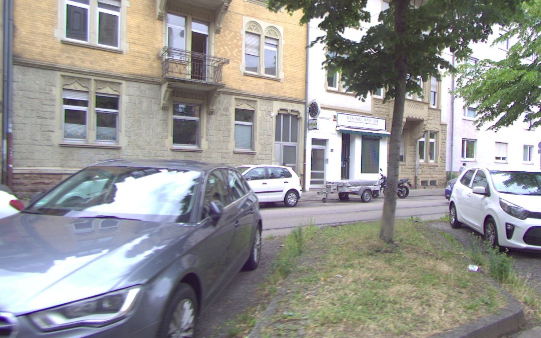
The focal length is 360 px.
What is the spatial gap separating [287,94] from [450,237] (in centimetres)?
1246

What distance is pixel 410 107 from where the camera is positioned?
20713 millimetres

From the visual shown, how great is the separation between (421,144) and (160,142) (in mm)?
16784

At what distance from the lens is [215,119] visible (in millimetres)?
15690

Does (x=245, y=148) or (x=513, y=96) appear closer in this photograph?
(x=513, y=96)

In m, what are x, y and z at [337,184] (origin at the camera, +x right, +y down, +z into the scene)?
(2.76, 0.60, 14.61)

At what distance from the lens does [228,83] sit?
15.9m

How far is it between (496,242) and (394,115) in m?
2.86

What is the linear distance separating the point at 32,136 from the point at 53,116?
0.88 m

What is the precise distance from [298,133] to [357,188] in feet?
15.5

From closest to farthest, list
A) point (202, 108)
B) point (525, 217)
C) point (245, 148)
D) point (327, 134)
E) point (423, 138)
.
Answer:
point (525, 217) → point (202, 108) → point (245, 148) → point (327, 134) → point (423, 138)

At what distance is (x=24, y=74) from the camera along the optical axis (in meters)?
12.3

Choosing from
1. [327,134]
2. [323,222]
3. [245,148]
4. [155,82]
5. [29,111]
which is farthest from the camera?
[327,134]

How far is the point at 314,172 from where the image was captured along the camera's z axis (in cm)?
1996

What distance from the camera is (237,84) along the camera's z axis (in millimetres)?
16197

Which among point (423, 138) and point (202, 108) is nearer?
point (202, 108)

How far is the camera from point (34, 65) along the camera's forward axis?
1246cm

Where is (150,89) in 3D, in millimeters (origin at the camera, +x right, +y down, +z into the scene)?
(-4673, -2973, 14263)

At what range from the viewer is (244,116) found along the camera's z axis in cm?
1800

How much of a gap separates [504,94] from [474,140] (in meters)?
19.2

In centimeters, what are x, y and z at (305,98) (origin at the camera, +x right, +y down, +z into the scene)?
(180, -343, 1809)

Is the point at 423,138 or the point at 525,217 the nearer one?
the point at 525,217

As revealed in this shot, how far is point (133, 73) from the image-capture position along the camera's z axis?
1391 cm
